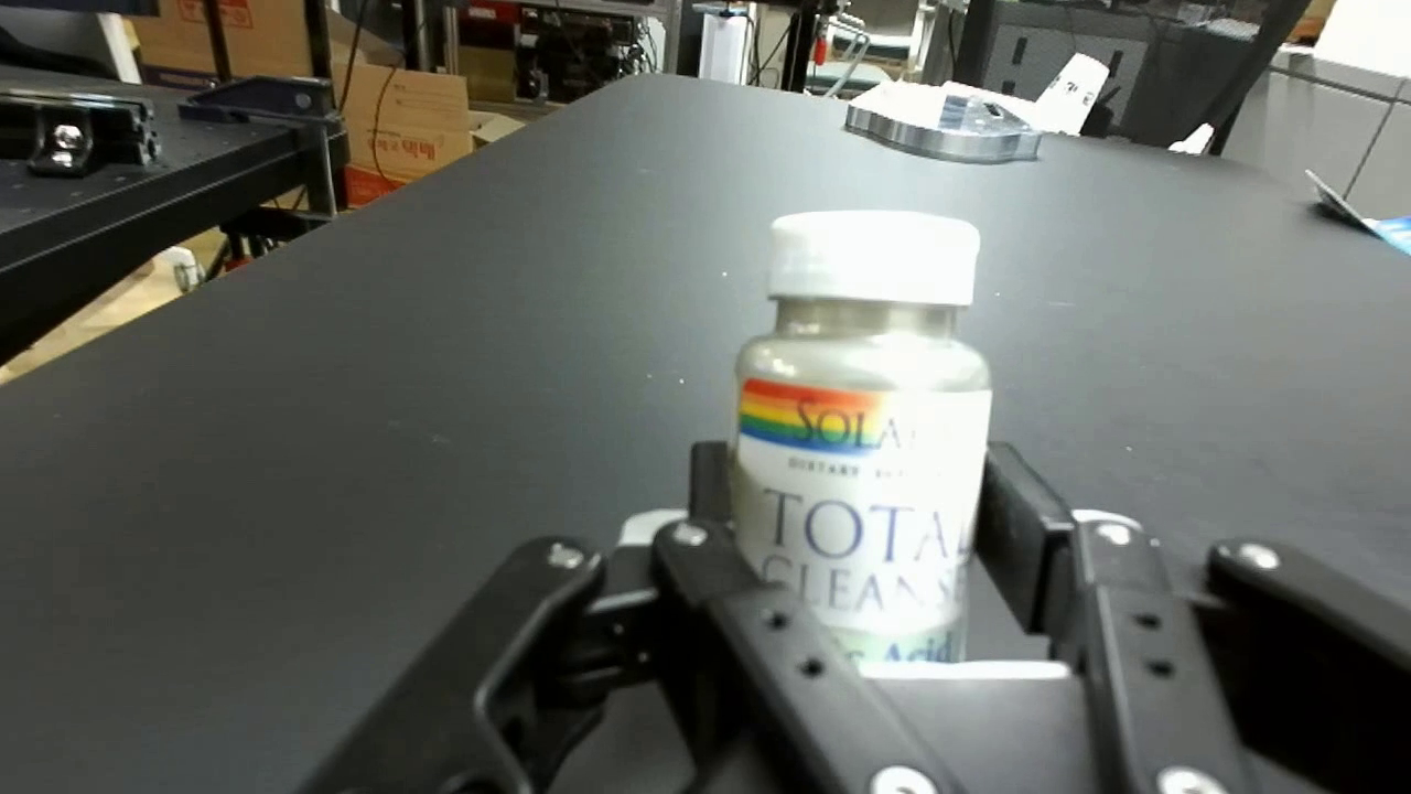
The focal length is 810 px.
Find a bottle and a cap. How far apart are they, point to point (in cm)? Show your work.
Bottle: at (864, 387), depth: about 13.7 cm
Cap: at (864, 255), depth: about 13.9 cm
Offset in the image plane: about 2.3 cm
Depth offset = 13.9 - 13.7 = 0.2 cm
Total distance = sqrt(offset in the image plane^2 + depth offset^2) = sqrt(2.3^2 + 0.2^2) = 2.3 cm
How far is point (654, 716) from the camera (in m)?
0.183
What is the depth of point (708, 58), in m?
4.012
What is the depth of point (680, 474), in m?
0.264
